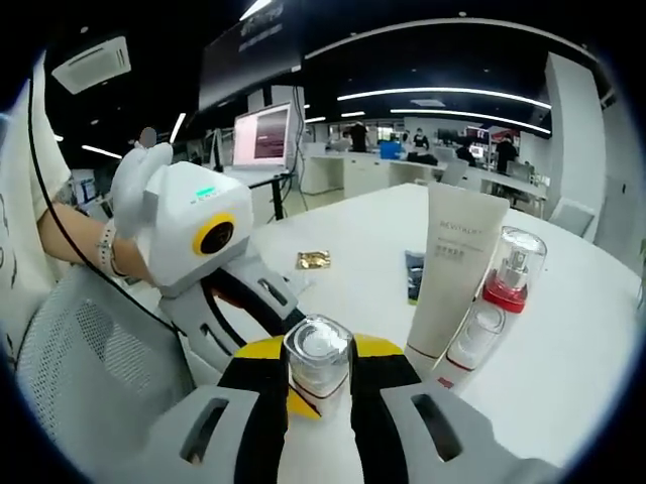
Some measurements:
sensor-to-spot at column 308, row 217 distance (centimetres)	64.8
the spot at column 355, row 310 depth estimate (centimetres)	28.6
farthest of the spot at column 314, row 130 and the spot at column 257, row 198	spot at column 314, row 130
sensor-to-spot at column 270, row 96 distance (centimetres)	67.1
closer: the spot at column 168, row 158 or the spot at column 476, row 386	spot at column 168, row 158
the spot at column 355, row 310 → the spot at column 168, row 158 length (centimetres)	27.6
